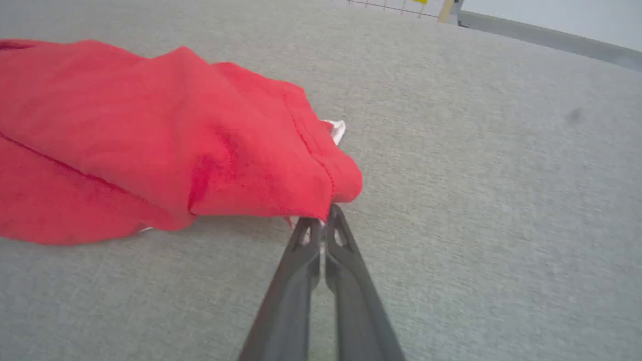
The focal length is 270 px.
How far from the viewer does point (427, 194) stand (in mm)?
167

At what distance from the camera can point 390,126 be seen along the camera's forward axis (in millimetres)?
195

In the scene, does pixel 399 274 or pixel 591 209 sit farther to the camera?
pixel 591 209

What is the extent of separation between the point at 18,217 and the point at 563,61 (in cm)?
44.2

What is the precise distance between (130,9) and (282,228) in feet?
0.958

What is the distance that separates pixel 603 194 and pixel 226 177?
0.779 feet

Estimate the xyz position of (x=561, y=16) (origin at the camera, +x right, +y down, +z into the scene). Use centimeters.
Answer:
(69.8, -47.8, 77.8)

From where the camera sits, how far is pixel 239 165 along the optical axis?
0.118 meters

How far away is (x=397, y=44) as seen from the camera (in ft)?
0.824

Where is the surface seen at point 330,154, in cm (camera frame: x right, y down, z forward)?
(0.4, -1.3, 13.3)

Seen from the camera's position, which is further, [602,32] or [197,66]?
[602,32]

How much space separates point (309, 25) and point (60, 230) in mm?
253

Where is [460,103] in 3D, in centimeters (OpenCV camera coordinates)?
(10.7, -6.0, 21.3)

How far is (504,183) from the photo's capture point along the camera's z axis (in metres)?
0.175

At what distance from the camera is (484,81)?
0.755ft

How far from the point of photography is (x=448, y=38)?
10.41 inches

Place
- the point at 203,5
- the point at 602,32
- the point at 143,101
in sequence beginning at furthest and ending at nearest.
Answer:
the point at 602,32, the point at 203,5, the point at 143,101

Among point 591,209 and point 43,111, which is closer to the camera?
point 43,111

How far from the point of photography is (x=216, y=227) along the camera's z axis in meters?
0.150

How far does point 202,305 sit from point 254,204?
6.4 centimetres

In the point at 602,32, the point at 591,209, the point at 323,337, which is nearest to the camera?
the point at 323,337

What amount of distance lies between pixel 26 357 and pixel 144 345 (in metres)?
0.062

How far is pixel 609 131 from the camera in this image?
211 millimetres
